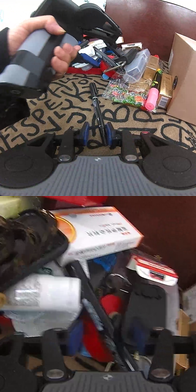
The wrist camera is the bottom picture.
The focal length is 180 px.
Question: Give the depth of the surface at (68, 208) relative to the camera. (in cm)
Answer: Its depth is about 19.9 cm.

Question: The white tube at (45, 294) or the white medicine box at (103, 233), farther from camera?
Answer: Probably the white medicine box.

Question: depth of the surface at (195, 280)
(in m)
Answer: That's 0.323 m.

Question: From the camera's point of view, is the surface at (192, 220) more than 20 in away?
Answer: no

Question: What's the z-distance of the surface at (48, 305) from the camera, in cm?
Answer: It's roughly 13.4 cm from the lens.

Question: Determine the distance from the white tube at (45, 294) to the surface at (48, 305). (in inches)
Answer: It comes to 0.4 in.

